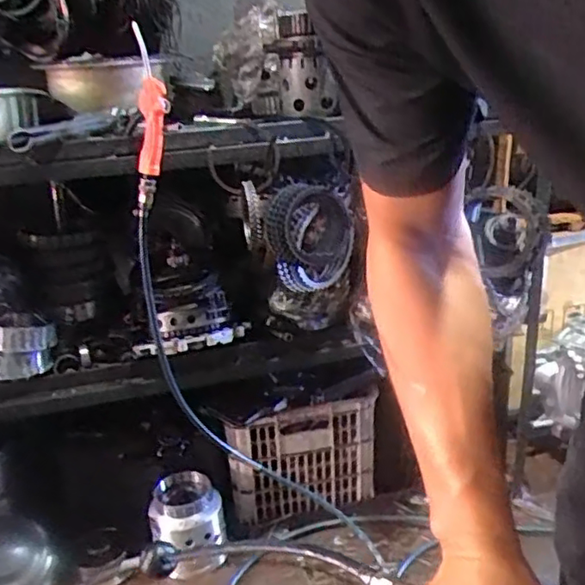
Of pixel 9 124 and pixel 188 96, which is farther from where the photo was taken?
pixel 188 96

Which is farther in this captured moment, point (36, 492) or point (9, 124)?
point (36, 492)

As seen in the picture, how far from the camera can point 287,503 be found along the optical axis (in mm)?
1441

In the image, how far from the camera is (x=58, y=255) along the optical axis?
1.186 m

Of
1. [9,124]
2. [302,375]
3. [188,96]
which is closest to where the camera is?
[9,124]

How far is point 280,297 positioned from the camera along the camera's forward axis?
3.971 ft

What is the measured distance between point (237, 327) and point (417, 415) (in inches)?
29.06

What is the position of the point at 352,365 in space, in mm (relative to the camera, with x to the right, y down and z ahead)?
(130, 158, 1382)

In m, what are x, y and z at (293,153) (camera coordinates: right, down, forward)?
(0.002, -0.248, 1.139)

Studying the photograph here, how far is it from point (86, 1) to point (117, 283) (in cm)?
70.1

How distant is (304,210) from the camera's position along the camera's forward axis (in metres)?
1.108

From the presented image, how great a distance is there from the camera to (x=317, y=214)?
1136 mm

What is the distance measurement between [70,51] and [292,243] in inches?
30.29

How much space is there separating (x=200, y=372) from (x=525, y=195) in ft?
2.315

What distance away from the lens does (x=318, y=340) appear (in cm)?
121.8

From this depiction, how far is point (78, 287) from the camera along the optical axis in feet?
3.908

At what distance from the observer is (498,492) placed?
1.501ft

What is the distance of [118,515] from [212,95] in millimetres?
965

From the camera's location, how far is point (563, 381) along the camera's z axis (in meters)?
1.562

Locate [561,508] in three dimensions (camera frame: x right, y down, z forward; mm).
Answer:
(256, 206, 605)

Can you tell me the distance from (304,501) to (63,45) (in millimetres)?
1182

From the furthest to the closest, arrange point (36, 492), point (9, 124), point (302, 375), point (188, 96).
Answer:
1. point (188, 96)
2. point (302, 375)
3. point (36, 492)
4. point (9, 124)

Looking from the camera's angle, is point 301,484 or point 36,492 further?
point 301,484
